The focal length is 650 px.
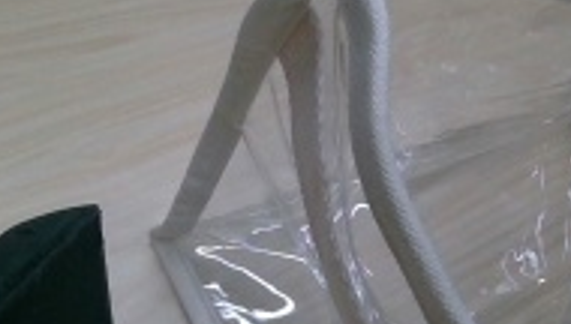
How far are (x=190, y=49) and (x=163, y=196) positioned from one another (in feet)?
0.30

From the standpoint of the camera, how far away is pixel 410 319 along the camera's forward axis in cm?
27.2

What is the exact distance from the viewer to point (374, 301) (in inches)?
10.44

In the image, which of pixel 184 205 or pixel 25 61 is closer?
pixel 184 205

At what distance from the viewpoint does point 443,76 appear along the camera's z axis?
36.3 cm

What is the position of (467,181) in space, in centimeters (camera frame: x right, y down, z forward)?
(9.2, 1.0, 32.2)

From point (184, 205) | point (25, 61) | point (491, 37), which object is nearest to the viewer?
point (184, 205)

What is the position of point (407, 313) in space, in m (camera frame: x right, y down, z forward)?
(0.053, 0.065, 0.274)

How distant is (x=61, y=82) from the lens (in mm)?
324

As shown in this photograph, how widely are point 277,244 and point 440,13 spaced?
0.629 feet

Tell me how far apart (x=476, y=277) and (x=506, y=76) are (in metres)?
0.14

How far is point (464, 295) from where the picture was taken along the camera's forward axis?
28.5 cm

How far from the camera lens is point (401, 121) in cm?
34.1

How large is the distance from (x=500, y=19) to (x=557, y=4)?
4.9cm

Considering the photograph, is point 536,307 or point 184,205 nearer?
point 184,205

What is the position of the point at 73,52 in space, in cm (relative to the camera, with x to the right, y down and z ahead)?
(-10.4, -5.4, 33.6)

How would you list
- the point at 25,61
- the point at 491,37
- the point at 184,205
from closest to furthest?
the point at 184,205, the point at 25,61, the point at 491,37

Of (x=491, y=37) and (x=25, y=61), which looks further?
(x=491, y=37)

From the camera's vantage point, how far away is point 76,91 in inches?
12.68

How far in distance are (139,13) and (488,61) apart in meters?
0.20

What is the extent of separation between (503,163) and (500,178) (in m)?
0.01

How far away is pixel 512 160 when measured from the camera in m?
0.33

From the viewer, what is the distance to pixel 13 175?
29.1cm
